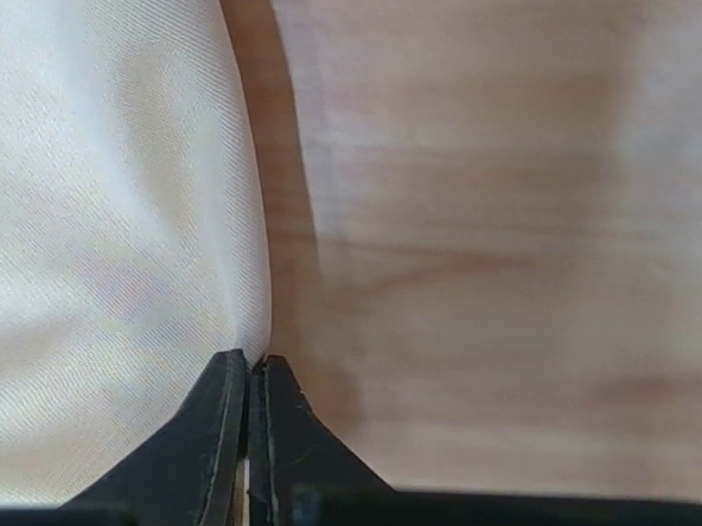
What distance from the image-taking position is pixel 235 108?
0.139m

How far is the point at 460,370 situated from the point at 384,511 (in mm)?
122

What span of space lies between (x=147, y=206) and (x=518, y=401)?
0.270 feet

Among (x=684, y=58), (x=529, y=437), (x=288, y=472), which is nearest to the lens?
(x=288, y=472)

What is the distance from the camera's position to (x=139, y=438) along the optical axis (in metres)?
0.173

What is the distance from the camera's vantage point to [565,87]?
5.10 inches

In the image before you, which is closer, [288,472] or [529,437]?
[288,472]

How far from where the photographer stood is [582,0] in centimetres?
12.4

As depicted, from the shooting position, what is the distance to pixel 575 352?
14.7cm

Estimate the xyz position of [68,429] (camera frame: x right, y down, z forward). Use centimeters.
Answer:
(-6.9, 4.1, 17.7)

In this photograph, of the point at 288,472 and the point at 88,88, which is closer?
the point at 288,472

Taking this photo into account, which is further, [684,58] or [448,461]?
[448,461]

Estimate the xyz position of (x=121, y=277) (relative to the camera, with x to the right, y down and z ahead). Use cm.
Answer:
(-4.9, 0.3, 15.7)

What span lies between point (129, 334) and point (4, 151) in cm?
4.8

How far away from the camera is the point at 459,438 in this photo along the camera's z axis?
0.160 metres

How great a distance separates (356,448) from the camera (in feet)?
0.547

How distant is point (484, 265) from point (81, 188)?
82mm

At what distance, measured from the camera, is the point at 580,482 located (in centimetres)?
15.8

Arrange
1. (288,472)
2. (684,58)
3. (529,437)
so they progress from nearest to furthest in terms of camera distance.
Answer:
(288,472), (684,58), (529,437)

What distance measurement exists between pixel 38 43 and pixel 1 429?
0.098 meters

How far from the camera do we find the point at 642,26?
124 mm

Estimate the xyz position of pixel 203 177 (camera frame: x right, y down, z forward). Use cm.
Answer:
(-2.8, -1.6, 14.5)
